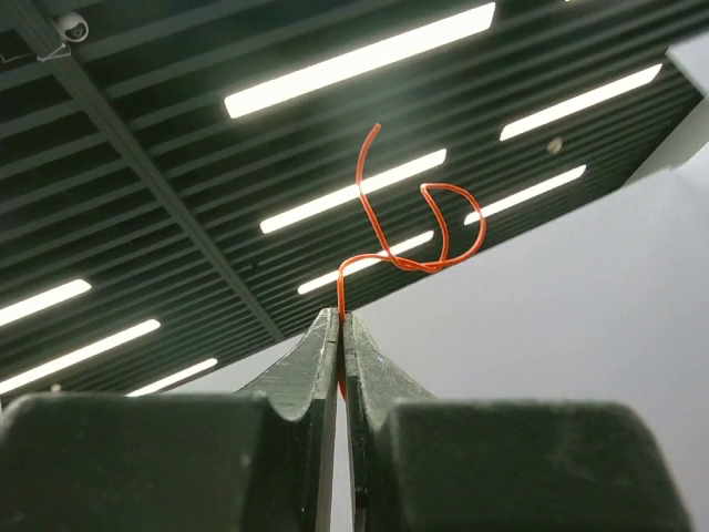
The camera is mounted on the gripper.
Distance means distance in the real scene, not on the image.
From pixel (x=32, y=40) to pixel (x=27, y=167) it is 49.9 centimeters.
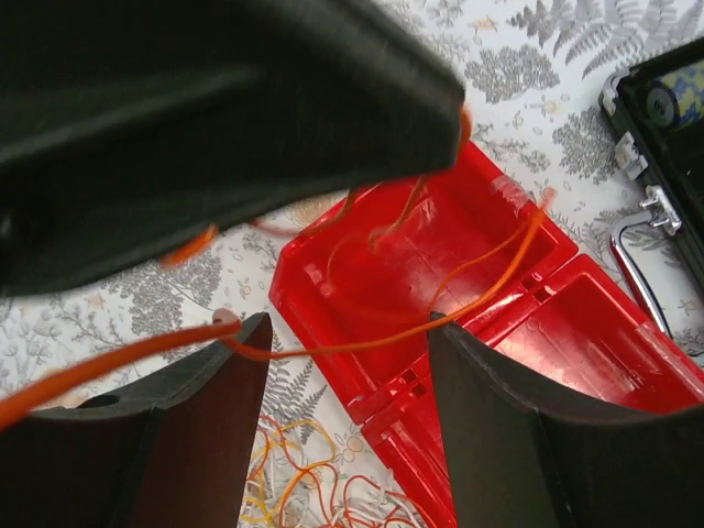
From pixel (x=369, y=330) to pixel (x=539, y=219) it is 15.2 centimeters.
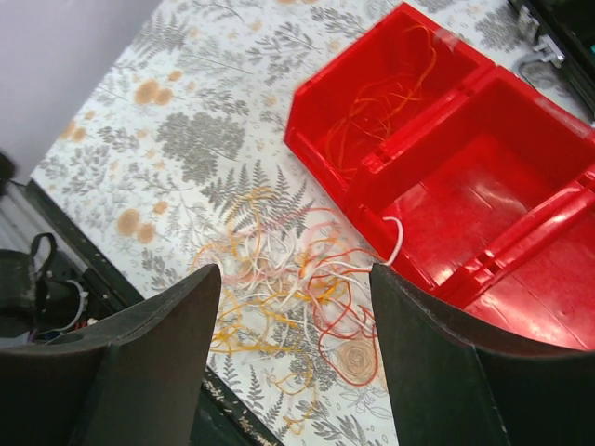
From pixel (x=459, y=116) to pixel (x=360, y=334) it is 21.8 centimeters.
